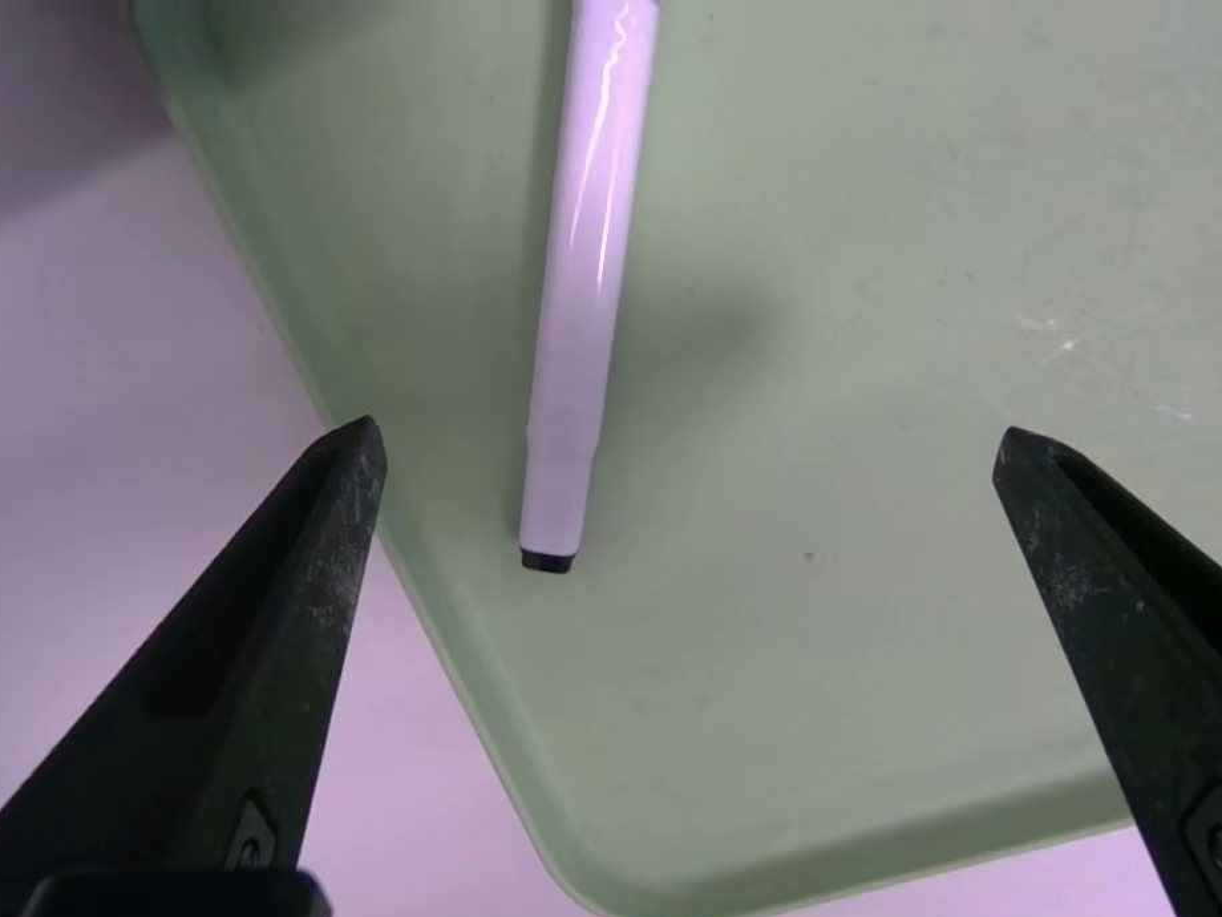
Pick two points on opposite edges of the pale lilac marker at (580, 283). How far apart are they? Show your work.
True span ≈ 1.6 cm
Opposite edges: (544, 279), (621, 288)
Span in the image = sqrt((621 - 544)^2 + (288 - 279)^2) = 78 px
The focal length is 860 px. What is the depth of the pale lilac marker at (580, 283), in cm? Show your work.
Depth = focal length * true span / span in the image = 860 * 1.6 / 78 = 17.6 cm
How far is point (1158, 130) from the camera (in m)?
0.168
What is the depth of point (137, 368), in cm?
20.3
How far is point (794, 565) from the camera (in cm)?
20.3
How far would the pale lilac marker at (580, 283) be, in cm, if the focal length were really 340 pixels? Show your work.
Depth = focal length * true span / span in the image = 340 * 1.6 / 78 = 7.0 cm
